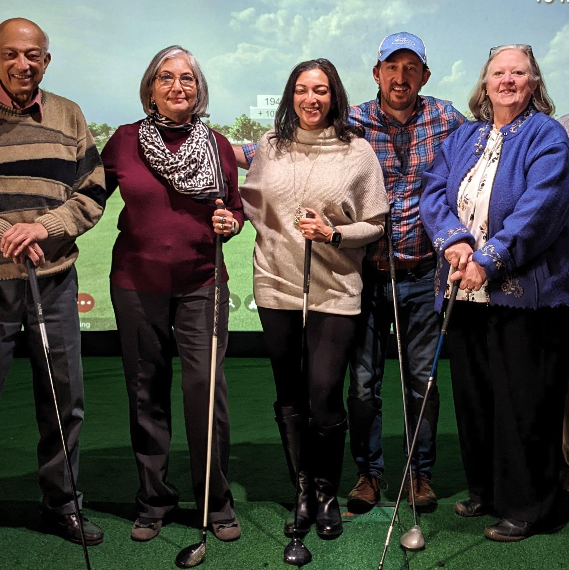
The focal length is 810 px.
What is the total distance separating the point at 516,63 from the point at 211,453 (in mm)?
1605

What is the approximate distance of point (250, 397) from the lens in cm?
489

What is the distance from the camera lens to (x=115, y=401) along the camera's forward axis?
4.82m

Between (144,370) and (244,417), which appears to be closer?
(144,370)

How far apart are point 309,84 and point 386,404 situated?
8.46ft

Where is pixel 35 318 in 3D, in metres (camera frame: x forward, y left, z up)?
(2.63, 0.79, -0.11)

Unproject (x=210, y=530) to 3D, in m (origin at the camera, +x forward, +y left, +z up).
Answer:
(2.81, 0.25, -0.84)

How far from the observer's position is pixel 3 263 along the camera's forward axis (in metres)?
2.58

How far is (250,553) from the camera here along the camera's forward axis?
266cm

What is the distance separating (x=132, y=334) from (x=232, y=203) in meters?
0.55

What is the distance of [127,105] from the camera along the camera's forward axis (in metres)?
5.64

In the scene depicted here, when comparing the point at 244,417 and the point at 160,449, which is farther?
the point at 244,417

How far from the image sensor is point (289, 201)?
2.66m

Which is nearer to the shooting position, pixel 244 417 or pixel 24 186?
pixel 24 186

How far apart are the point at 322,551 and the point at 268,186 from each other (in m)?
1.21

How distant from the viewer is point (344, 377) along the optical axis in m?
2.82

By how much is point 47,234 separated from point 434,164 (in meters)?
1.31

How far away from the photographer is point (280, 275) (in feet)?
8.84

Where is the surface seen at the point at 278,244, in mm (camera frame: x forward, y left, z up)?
(2698, 20, 137)

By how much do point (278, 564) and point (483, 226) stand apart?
4.15 feet

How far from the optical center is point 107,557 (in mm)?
2647
